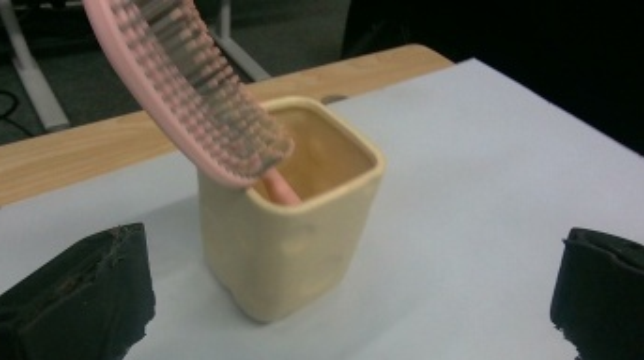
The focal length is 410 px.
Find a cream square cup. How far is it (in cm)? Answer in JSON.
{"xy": [278, 248], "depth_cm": 20.0}
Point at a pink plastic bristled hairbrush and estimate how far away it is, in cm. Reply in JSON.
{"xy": [173, 70], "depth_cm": 14.1}
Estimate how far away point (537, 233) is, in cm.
36.5
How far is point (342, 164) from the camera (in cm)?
24.6
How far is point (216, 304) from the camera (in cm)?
26.8
